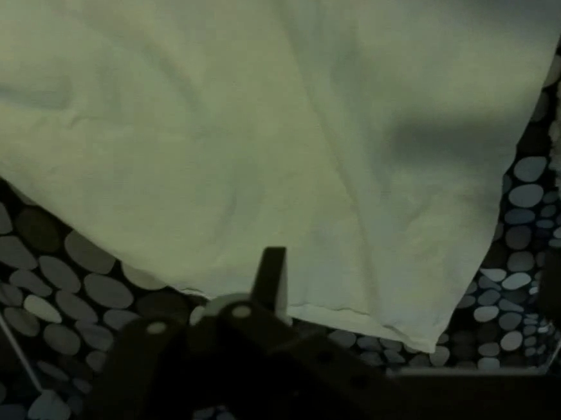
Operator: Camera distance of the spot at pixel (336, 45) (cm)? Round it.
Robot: It's about 28 centimetres away.
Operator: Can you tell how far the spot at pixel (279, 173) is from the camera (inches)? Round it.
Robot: About 13 inches.
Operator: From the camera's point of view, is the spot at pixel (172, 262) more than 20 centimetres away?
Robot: yep
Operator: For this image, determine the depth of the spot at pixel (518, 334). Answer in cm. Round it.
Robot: The depth is 42 centimetres.
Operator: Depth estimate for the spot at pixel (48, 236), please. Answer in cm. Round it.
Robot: The depth is 43 centimetres.
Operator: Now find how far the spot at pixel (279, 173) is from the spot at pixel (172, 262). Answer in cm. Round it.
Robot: Straight line: 12 centimetres.
